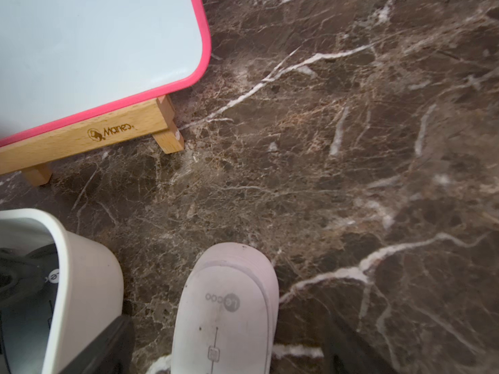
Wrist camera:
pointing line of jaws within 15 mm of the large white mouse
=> no
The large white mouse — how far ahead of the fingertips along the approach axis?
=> 21 mm
